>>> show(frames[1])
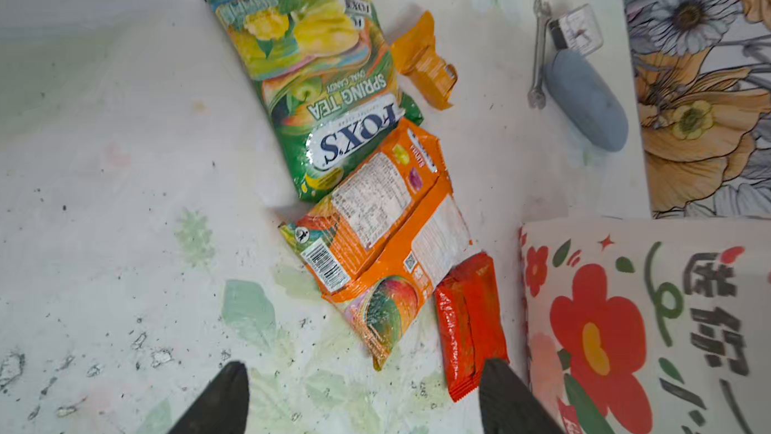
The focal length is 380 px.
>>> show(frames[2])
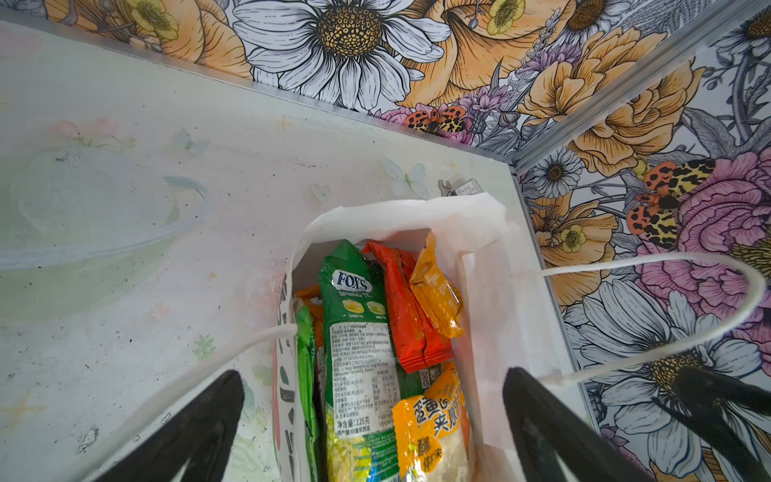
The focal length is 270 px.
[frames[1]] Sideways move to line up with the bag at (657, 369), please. About 7.3 in right.
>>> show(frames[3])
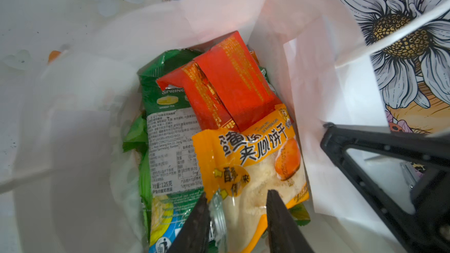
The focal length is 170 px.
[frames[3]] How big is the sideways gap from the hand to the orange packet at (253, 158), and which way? 0.4 in right to line up with the orange packet at (253, 158).
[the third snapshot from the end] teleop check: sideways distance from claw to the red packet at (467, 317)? About 3.6 in right, I think.
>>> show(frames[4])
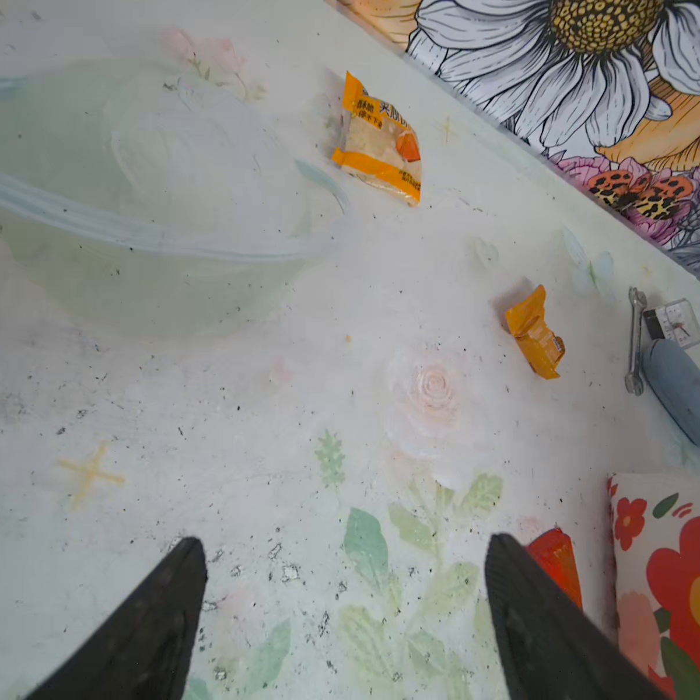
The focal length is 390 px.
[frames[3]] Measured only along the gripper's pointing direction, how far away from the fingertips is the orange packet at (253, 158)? The orange packet at (253, 158) is 1.0 in ahead.
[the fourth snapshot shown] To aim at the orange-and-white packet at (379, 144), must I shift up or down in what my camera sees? Up, as the camera sees it.
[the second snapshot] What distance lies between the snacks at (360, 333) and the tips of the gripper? About 3.5 in.
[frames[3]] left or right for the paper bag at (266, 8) Right.
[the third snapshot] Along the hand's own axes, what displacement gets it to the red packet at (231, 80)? Approximately 0.2 in left, 1.5 in up and 3.0 in forward.
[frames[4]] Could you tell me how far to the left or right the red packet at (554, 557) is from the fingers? For the red packet at (554, 557): 7.1 in right.
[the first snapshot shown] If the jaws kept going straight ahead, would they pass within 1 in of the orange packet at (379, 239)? No.
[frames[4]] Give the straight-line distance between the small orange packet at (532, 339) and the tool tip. 13.4 in, roughly.
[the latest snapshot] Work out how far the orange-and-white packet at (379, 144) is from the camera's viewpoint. Roughly 13.3 in from the viewpoint.
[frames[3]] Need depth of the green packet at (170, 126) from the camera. That's 5.6 in.
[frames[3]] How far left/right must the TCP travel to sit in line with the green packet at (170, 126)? Should be 2.2 in left.
